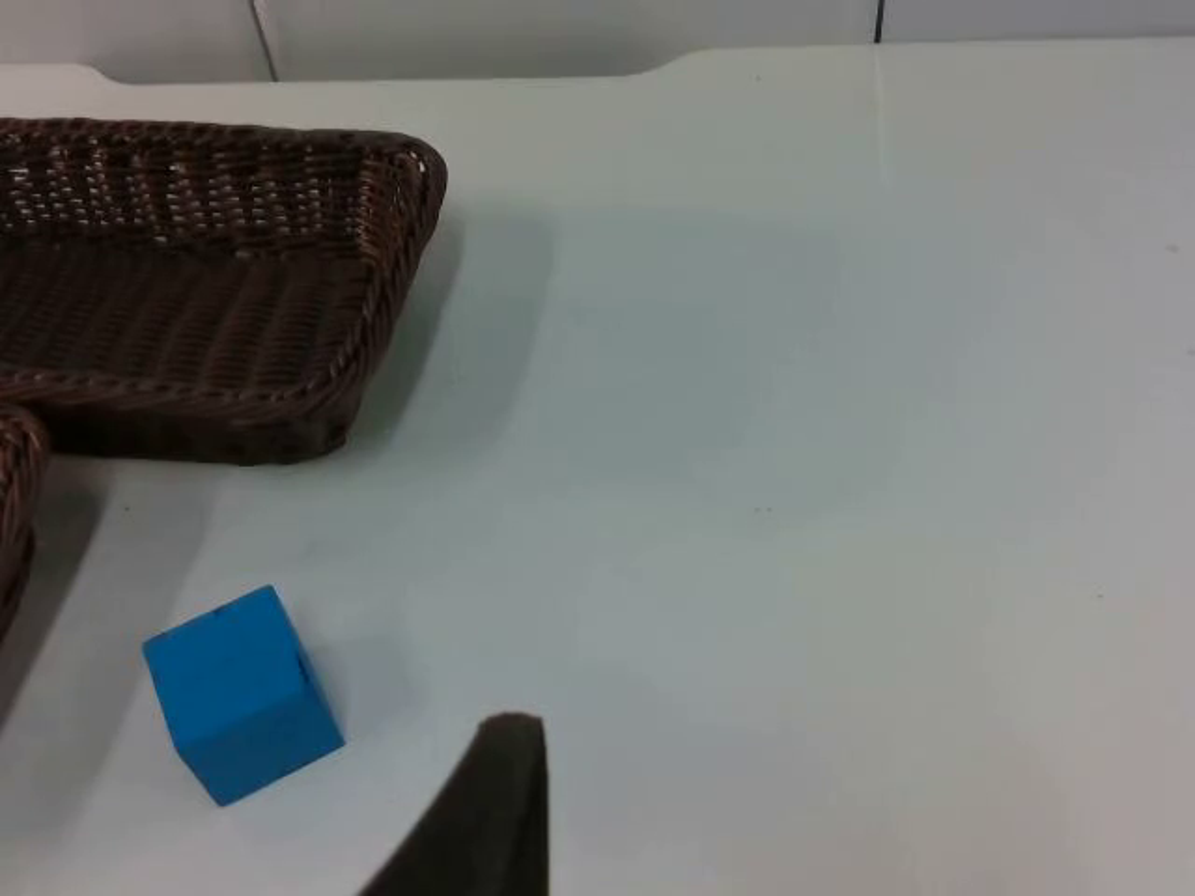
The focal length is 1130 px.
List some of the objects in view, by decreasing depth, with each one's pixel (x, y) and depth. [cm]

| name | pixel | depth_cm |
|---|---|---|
| brown wicker basket | [168, 290] | 58.9 |
| blue cube | [243, 704] | 38.9 |

